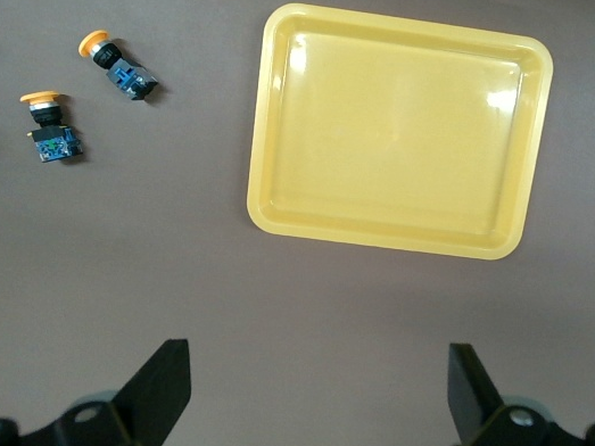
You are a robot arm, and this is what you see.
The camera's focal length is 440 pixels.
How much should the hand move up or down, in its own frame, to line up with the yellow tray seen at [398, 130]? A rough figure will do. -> Up by 0.09m
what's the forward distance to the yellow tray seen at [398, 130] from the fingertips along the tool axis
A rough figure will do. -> ~0.39m
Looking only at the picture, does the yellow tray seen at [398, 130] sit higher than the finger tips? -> Yes
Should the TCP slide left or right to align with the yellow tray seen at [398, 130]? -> Right
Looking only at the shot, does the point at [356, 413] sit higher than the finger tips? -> No
